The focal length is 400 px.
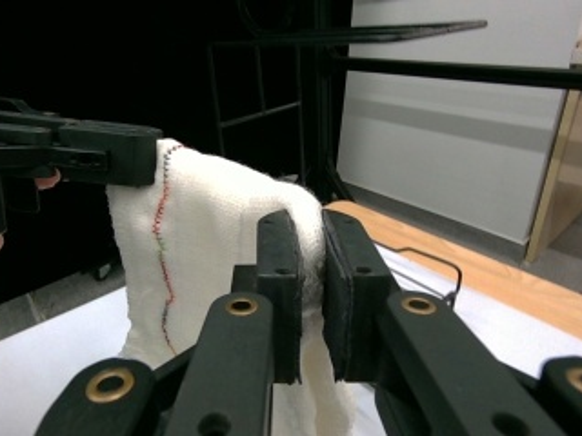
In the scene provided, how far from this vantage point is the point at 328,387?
11.8 cm

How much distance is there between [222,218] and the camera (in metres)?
0.150

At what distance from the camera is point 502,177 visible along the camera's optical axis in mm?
1385

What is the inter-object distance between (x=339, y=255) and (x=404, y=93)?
159.1 centimetres

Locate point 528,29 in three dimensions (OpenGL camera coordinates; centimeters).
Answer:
(67.7, 53.9, -115.9)

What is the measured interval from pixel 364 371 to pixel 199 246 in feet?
0.341

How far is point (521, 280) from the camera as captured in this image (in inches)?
18.50

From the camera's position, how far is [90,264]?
4.672 feet

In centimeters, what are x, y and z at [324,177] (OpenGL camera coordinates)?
(12.9, 16.0, -155.8)

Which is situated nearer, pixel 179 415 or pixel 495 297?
pixel 179 415

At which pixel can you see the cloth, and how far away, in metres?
(204,237), 0.165 metres

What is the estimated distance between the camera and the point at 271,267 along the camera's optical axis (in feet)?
0.258

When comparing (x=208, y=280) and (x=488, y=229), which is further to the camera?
(x=488, y=229)

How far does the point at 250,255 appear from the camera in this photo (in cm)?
14.2

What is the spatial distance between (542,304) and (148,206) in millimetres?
431

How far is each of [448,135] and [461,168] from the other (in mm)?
129

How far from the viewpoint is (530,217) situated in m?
1.373

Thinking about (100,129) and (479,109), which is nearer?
(100,129)
